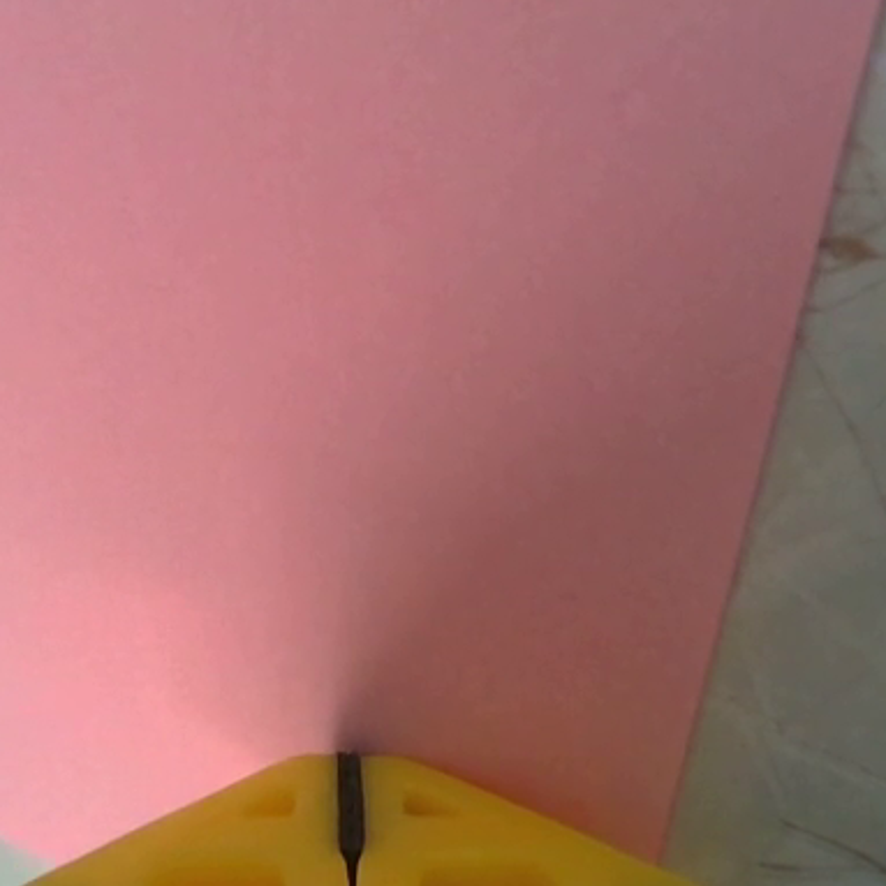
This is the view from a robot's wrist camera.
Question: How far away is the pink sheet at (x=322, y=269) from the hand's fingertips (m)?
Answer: roughly 0.055 metres

